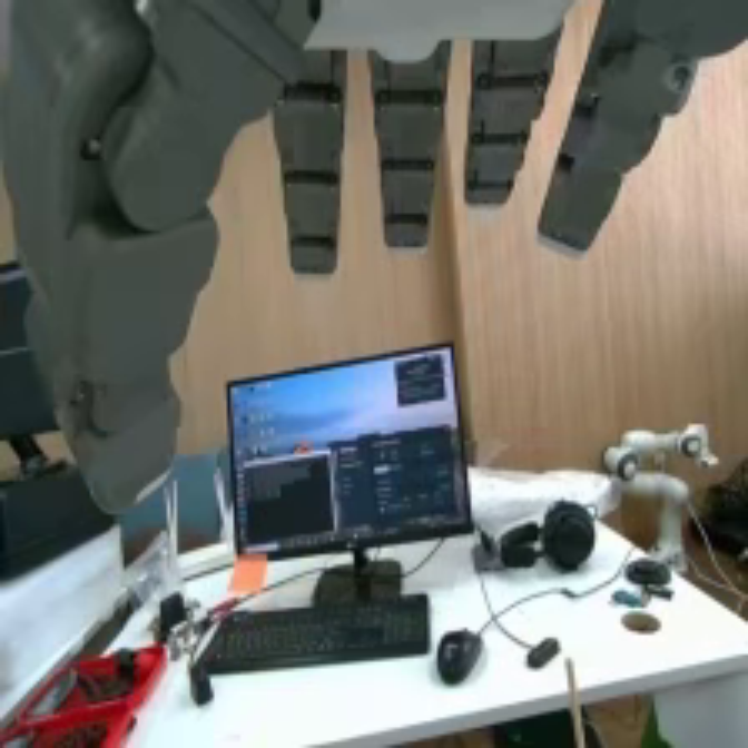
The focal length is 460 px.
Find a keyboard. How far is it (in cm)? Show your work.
Pixel: (379, 629)
Edges: (207, 645), (429, 624)
Apparent span = sqrt((429 - 207)^2 + (645 - 624)^2) = 223 px
Actual span: about 43.5 cm
Depth = focal length * actual span / apparent span = 460 * 43.5 / 223 = 89.7 cm
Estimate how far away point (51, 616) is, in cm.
100.1
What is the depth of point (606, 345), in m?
2.67
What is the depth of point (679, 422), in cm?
276.0
